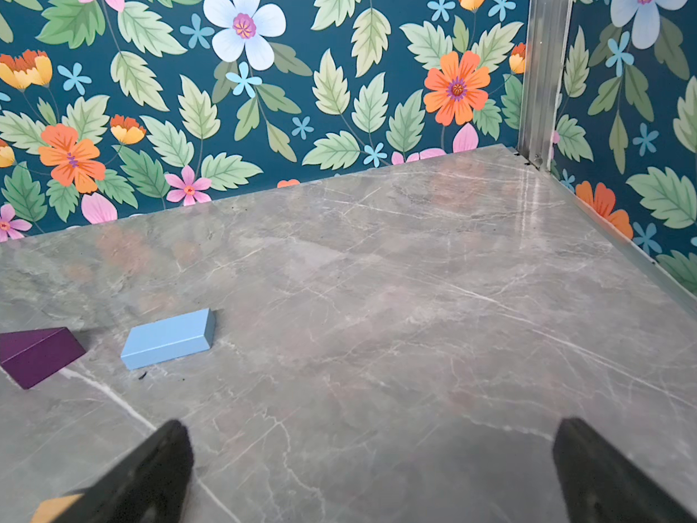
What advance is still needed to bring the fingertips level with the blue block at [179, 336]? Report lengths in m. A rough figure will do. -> 0.16 m
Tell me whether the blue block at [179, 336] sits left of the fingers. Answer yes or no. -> Yes
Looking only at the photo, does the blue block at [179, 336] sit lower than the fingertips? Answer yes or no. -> No
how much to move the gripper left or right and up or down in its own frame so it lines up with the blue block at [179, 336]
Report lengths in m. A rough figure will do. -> Left by 0.13 m, down by 0.11 m
